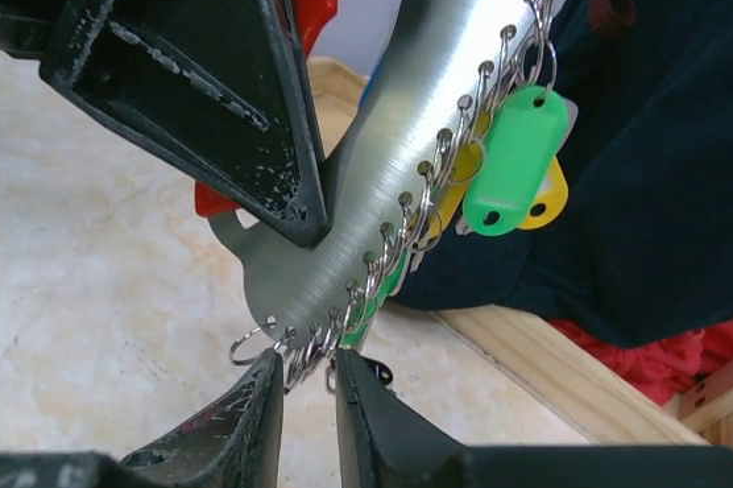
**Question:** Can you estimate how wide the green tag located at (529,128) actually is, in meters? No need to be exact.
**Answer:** 0.02 meters.

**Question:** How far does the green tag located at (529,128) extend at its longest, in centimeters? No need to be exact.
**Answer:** 5 centimeters.

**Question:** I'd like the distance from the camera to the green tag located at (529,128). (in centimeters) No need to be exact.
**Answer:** 15 centimeters.

